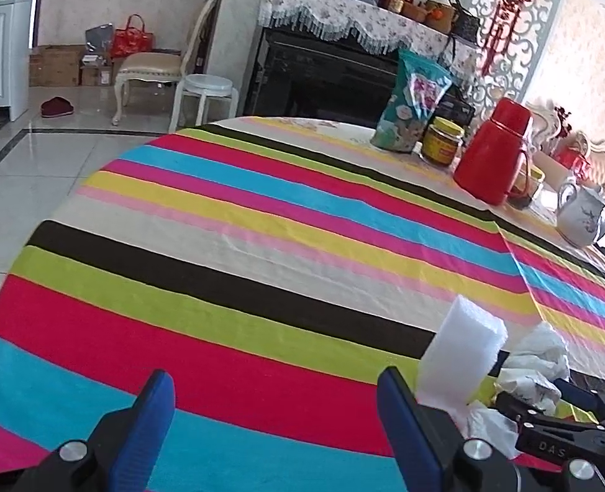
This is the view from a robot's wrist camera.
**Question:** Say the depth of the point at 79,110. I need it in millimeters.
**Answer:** 2579 mm

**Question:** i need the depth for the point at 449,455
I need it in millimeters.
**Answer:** 75 mm

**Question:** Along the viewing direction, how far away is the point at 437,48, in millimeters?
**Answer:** 2331 mm

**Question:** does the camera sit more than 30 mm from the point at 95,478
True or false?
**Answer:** True

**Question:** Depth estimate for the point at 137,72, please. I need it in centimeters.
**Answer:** 235.1 cm

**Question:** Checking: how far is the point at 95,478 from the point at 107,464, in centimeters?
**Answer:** 0.5 cm

